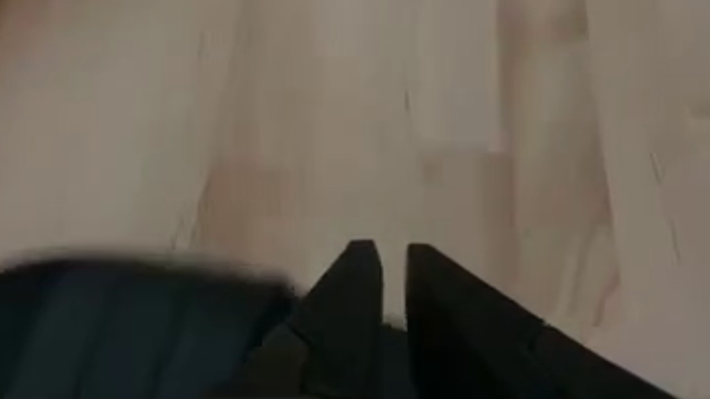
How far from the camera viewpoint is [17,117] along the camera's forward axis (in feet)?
0.909

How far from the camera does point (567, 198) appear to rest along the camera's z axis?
0.306 metres

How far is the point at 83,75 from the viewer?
0.290 m

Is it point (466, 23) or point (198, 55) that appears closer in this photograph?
point (198, 55)

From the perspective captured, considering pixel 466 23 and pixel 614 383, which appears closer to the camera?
pixel 614 383

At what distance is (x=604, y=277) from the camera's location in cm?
29.3

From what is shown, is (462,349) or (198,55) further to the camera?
(198,55)

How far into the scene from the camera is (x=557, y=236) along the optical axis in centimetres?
29.8

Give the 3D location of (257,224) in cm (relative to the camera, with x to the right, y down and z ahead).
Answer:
(-4.2, 1.0, 27.6)

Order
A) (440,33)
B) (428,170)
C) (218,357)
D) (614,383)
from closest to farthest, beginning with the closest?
(614,383), (218,357), (428,170), (440,33)

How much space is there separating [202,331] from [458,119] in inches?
6.75

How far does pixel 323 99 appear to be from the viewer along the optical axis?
0.306m

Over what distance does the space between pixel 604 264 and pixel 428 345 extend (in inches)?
9.04

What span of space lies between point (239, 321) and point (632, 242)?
0.631 ft

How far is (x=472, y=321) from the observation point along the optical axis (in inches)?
3.03

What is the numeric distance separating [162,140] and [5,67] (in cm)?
8.0

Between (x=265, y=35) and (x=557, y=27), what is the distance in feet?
0.509

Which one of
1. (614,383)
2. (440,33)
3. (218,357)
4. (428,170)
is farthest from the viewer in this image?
(440,33)

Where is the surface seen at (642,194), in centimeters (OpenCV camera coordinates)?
(13.6, -0.3, 31.4)

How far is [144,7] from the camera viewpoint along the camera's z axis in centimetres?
31.1

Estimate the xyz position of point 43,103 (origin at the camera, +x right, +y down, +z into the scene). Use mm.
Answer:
(-138, -42, 282)

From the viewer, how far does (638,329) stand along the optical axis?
0.939ft
